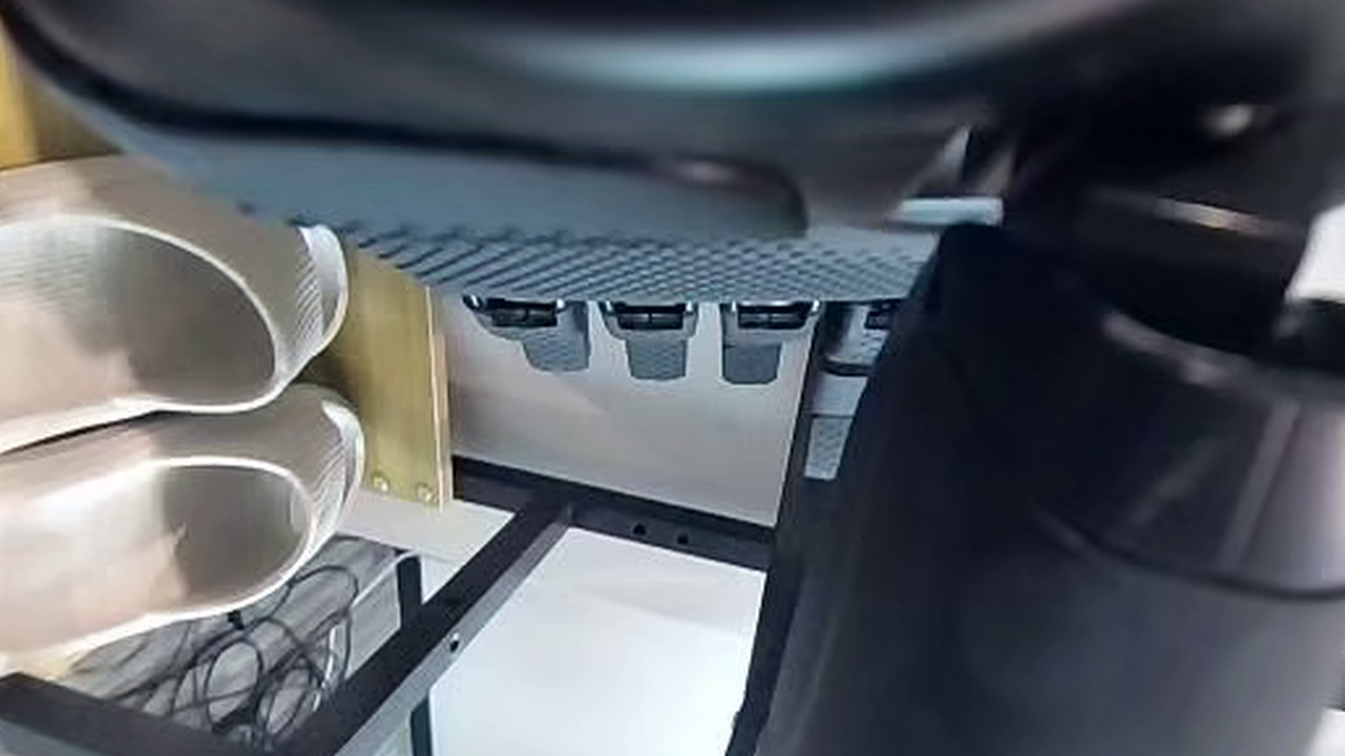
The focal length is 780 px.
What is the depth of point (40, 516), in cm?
32.3
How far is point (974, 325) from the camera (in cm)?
5.0
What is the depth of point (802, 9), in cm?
4.2
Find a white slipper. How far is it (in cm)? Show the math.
Location: (40, 302)
Edges: (68, 163), (109, 422)
Apparent size = sqrt((109 - 68)**2 + (422 - 163)**2) = 262 px
Real size ~ 10.4 cm
Distance = focal length * real size / apparent size = 780 * 10.4 / 262 = 31.0 cm
